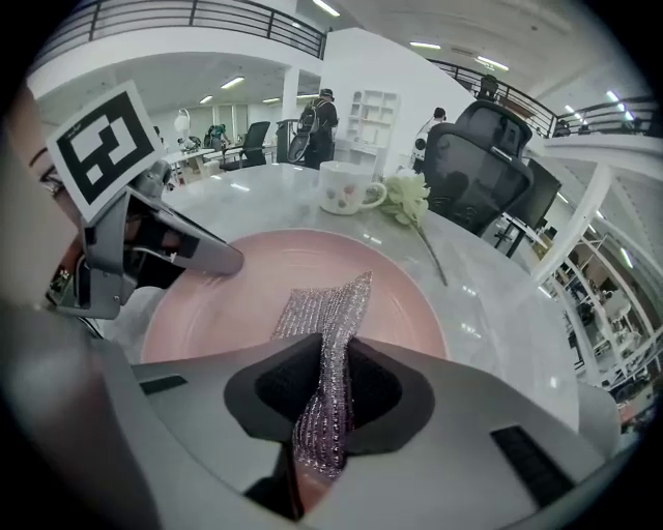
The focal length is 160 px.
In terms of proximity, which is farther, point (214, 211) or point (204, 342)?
point (214, 211)

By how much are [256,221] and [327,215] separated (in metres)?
0.136

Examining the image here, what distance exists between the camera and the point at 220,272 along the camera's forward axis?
136 millimetres

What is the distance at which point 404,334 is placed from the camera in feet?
0.450

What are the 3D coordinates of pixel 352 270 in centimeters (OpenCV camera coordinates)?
(2.4, 1.4, 18.9)

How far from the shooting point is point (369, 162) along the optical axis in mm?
3072

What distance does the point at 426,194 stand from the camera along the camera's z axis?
0.320 metres

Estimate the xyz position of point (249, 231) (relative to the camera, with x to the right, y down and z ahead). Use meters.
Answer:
(-0.139, -0.046, 0.240)

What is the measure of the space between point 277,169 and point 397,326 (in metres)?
0.657

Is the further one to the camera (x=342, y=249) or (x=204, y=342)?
(x=342, y=249)

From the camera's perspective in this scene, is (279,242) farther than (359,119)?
No

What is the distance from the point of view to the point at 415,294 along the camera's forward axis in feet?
0.490

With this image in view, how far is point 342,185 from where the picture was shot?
0.262 metres

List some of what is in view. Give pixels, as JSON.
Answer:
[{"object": "silvery mesh scrubber", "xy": [325, 310]}]

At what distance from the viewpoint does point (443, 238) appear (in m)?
0.309

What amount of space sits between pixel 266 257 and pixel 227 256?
5.0cm

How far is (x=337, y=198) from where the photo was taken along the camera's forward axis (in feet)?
0.922

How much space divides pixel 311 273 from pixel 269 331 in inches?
3.10
